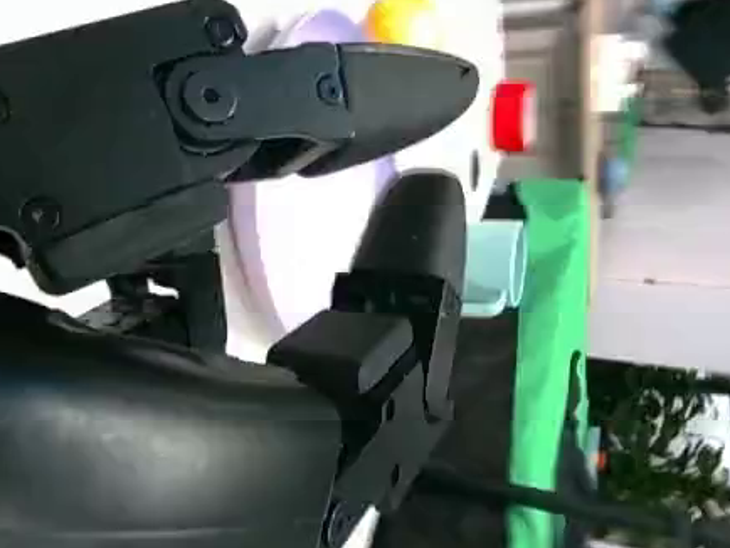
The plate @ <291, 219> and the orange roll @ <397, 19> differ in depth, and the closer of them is the plate.
